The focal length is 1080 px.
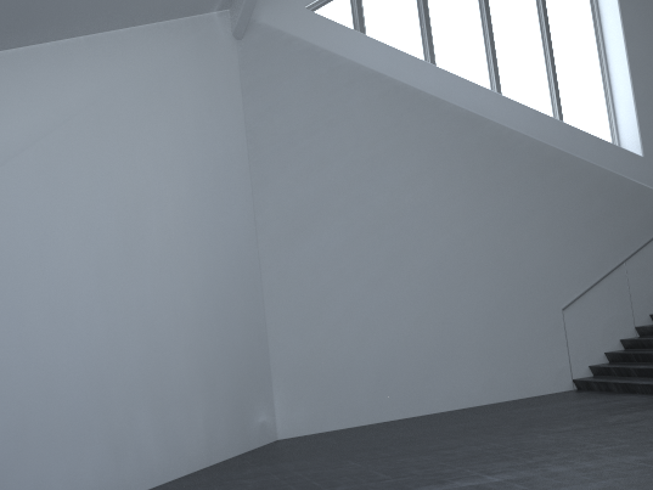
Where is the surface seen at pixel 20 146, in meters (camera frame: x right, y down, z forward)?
(-2.78, -0.89, 9.71)

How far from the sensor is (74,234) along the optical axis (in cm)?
1041

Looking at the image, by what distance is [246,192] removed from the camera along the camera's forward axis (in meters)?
14.8

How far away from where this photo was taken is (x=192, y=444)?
484 inches

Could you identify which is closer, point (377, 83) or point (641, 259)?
point (377, 83)

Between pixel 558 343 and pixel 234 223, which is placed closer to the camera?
pixel 234 223

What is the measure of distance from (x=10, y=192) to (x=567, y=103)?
1189cm

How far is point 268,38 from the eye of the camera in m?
15.4

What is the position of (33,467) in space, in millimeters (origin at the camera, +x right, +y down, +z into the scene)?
(-2501, 1889, 9356)

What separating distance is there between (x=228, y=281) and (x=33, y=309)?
4.38 m

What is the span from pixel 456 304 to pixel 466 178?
198cm

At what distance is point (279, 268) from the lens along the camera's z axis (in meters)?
15.0

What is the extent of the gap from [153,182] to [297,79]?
161 inches

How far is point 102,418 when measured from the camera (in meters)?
10.5

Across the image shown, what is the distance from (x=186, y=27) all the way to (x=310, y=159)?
2.89 m

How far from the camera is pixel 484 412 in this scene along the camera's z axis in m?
15.2

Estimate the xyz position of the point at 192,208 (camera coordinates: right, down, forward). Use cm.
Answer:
(-162, -44, 1305)

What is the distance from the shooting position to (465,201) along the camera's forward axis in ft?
54.9

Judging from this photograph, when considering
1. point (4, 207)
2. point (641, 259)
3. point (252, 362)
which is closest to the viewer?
point (4, 207)

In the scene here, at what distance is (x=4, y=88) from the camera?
980cm

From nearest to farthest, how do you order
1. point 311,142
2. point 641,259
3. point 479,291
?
point 311,142, point 479,291, point 641,259

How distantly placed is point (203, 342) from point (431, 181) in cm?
516

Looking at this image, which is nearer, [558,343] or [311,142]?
[311,142]
